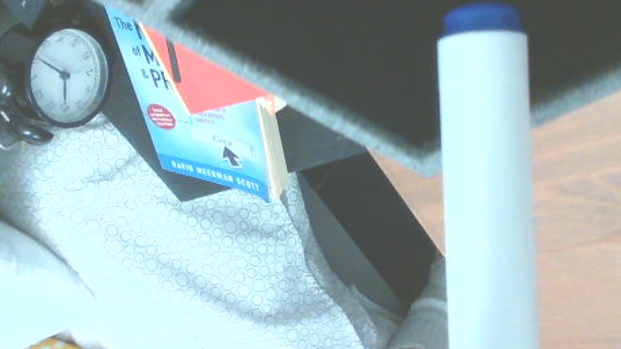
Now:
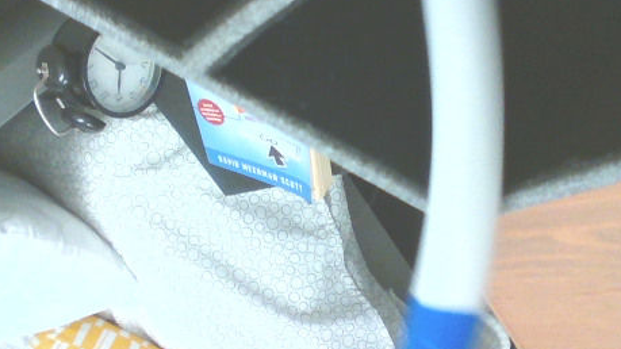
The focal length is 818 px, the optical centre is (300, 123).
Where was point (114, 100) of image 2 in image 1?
[60, 110]
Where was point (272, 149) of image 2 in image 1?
[226, 150]
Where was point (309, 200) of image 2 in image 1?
[266, 200]
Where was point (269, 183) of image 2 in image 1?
[225, 185]
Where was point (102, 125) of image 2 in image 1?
[49, 136]
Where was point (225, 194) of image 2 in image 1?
[180, 200]
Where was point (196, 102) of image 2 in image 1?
[146, 107]
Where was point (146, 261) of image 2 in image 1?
[104, 276]
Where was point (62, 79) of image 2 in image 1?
[6, 91]
